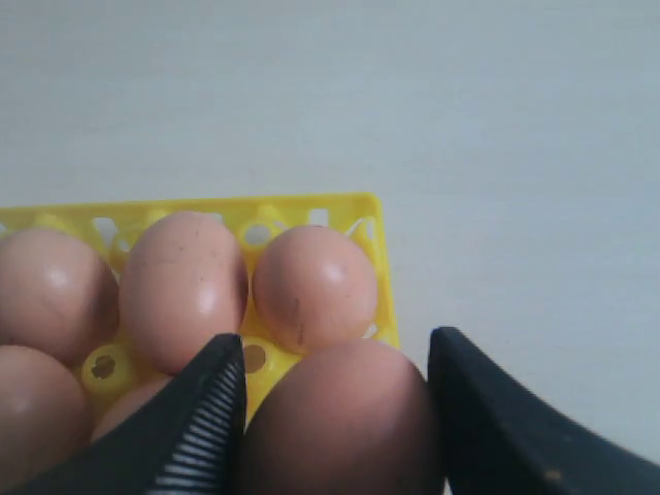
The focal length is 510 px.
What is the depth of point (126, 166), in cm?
27.2
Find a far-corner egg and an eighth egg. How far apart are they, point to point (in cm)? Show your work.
Far-corner egg: pixel (315, 290), depth: about 15.7 cm
Eighth egg: pixel (335, 423), depth: about 9.4 cm
Offset in the image plane: about 1.8 cm
Depth offset = 15.7 - 9.4 = 6.3 cm
Distance = sqrt(offset in the image plane^2 + depth offset^2) = sqrt(1.8^2 + 6.3^2) = 6.6 cm
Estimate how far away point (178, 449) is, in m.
0.074
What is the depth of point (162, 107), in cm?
29.4
